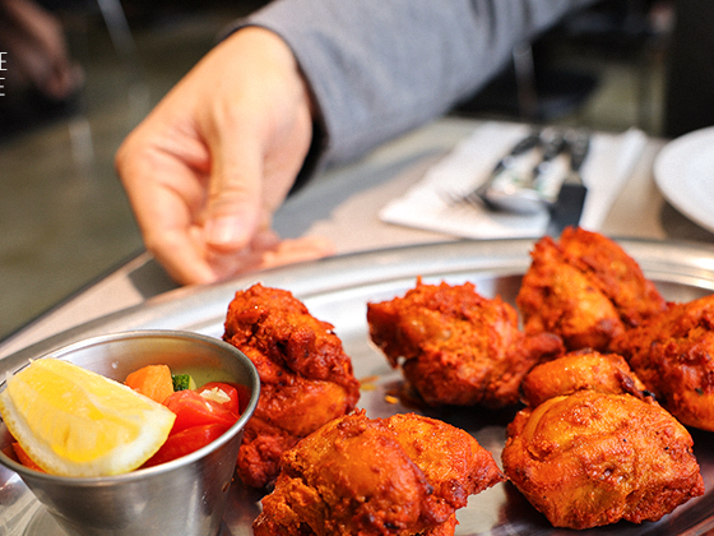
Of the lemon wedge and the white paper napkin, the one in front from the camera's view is the lemon wedge.
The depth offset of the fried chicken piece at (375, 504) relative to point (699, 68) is -421 mm.
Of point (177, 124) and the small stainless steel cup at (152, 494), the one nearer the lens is the small stainless steel cup at (152, 494).
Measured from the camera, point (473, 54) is 667 mm away.
